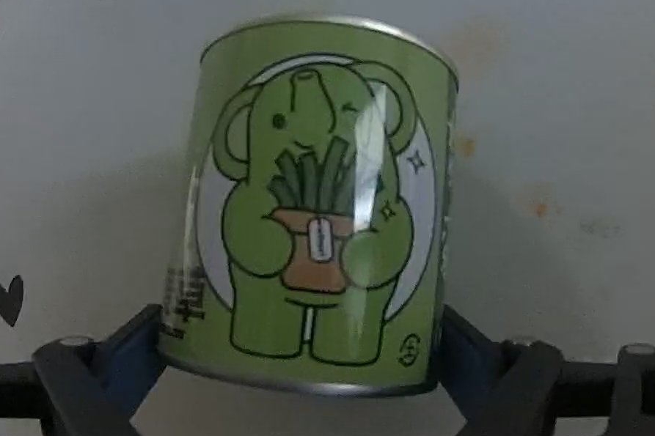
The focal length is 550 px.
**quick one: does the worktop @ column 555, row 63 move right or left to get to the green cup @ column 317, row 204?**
left

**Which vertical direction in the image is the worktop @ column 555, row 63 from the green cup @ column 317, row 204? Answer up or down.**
up

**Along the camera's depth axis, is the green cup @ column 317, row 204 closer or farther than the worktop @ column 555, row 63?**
closer

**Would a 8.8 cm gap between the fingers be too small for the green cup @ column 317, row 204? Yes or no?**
No.

